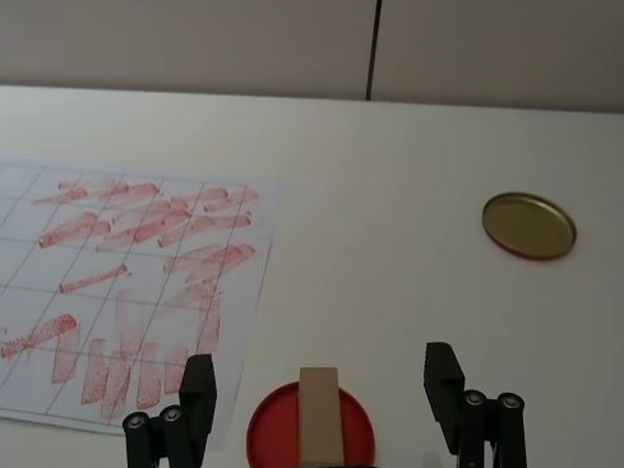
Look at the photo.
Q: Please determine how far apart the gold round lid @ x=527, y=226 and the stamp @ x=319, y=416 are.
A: 22.4 cm.
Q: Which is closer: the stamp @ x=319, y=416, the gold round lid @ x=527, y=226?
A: The stamp.
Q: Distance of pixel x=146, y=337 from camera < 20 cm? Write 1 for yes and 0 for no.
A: 0
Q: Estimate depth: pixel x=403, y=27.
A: 43.0 cm.
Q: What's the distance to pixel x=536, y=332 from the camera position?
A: 30.9 cm.
